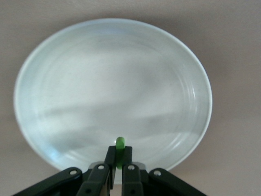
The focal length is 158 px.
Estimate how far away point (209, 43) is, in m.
0.154
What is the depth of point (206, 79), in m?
0.143
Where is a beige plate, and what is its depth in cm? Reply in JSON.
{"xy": [81, 81], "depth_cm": 16.4}
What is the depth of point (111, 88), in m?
0.169
